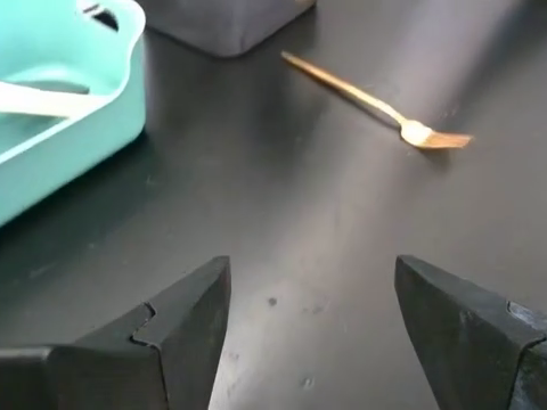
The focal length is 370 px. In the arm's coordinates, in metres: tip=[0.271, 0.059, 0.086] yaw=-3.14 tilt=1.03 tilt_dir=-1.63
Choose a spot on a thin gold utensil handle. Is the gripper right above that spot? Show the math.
Thin gold utensil handle: pixel (316, 72)
Going straight down, the gripper lands at: (282, 364)
Offset right in the picture ≈ 0.029 m
Offset up in the picture ≈ 0.251 m
Picture right, in the arm's axes = (cos(yaw), sin(yaw)) = (cos(-3.14), sin(-3.14)) = (-1.000, -0.002)
Picture up, in the arm's axes = (-sin(yaw), cos(yaw)) = (0.002, -1.000)
Move = offset right · picture right + offset up · picture up = 0.029 · (-1.000, -0.002) + 0.251 · (0.002, -1.000) = (-0.028, -0.251) m
Goal = tip + move = (0.271, 0.059) + (-0.028, -0.251) = (0.243, -0.192) m
Distance to move = √((-0.028)² + (-0.251)²) = 0.253 m
Lined up (within 0.02 m)? 0.253 ≥ 0.02, so no
